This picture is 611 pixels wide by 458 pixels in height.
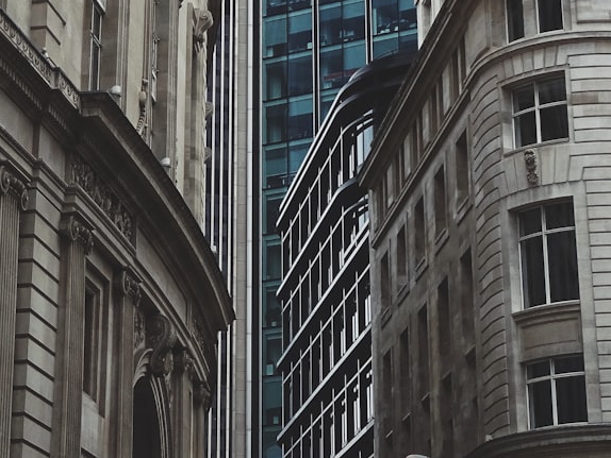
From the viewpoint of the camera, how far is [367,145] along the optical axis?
254 feet

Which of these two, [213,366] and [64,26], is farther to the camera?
[213,366]

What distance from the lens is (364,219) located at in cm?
7398

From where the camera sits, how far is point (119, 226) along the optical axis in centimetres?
3577

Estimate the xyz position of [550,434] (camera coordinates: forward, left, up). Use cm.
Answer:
(4519, -764, -640)

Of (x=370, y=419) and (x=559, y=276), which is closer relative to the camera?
(x=559, y=276)

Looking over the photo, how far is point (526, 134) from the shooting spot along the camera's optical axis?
165 ft

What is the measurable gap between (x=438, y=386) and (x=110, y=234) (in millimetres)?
23868

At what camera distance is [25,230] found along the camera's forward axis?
3055 centimetres

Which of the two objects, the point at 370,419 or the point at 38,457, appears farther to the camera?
the point at 370,419

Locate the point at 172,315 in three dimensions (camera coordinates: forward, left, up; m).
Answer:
(40.94, 3.73, -2.43)

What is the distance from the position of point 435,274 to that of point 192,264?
696 inches

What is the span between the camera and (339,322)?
79689 mm

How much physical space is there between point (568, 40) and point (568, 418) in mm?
12839

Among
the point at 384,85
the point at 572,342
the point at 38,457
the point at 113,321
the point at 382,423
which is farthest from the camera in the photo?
the point at 384,85

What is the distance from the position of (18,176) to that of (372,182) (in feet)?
132

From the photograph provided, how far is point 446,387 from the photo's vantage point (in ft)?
182

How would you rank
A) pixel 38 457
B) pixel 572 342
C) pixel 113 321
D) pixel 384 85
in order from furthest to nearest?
pixel 384 85, pixel 572 342, pixel 113 321, pixel 38 457

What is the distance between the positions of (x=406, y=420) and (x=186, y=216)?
78.9 feet

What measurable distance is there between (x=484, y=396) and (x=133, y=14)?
18.4m

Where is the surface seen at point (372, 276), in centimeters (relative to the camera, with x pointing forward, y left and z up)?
(6924, -316, -228)

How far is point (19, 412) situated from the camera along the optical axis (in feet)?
96.1

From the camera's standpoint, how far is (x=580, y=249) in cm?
4719
